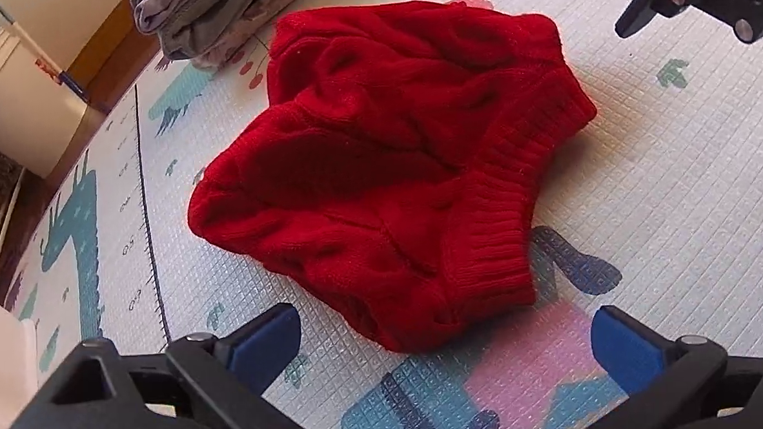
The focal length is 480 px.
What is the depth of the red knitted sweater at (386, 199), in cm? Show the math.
Physical size ≈ 20.7 cm
Edge pixels: (331, 309), (483, 8)
Apparent size = √((483 − 331)² + (309 − 8)²) = 337 px
Depth = focal length × physical size ÷ apparent size = 480 × 20.7 ÷ 337 = 29.5 cm
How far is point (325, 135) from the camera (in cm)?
25.9
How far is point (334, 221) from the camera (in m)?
0.257
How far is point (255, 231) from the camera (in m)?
0.264
